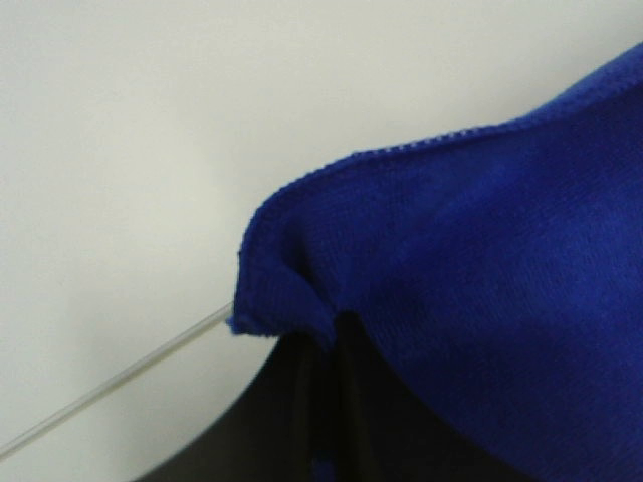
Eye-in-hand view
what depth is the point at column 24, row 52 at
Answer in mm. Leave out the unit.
266
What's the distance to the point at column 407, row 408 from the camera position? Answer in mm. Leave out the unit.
78
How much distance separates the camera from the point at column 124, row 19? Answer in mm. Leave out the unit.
262
